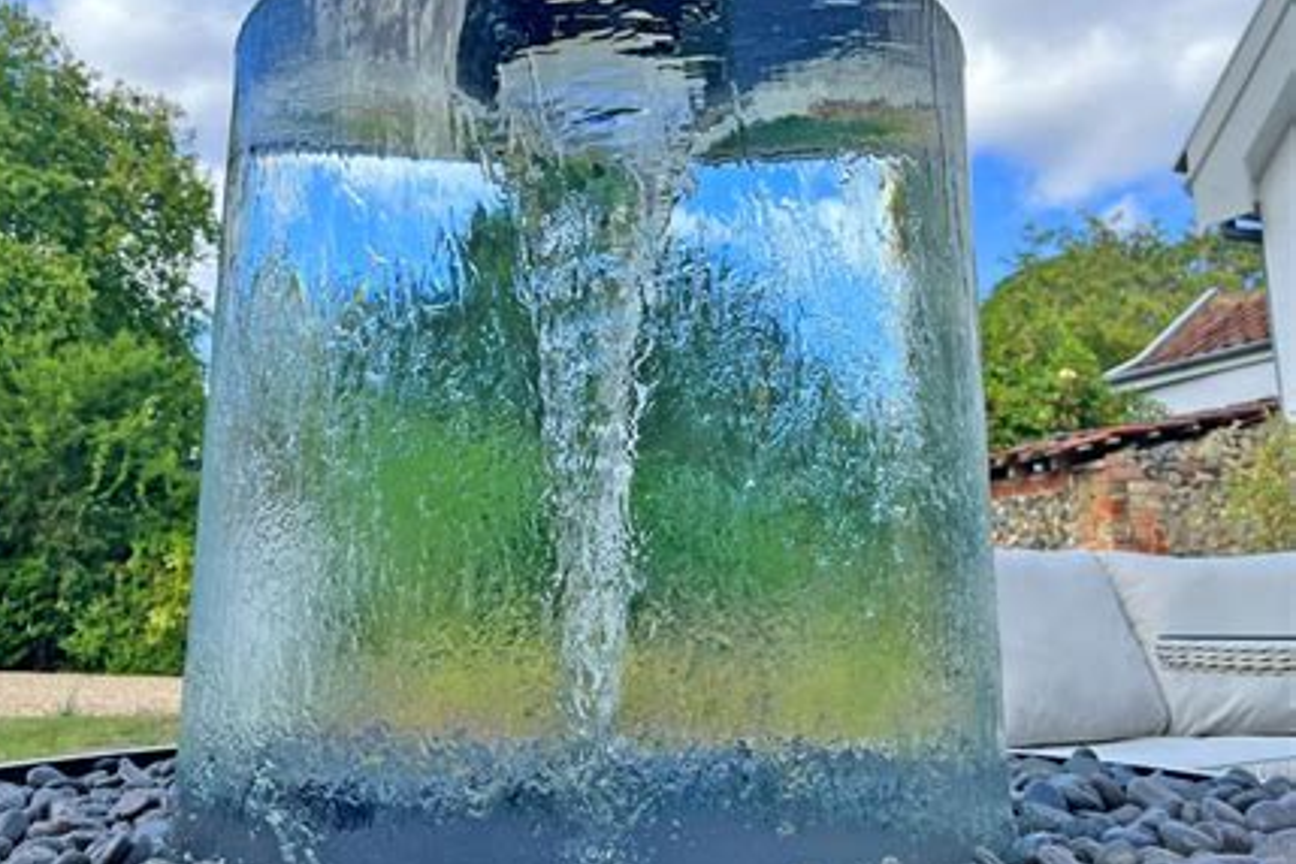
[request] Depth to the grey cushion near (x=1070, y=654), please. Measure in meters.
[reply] Looks like 4.82 meters.
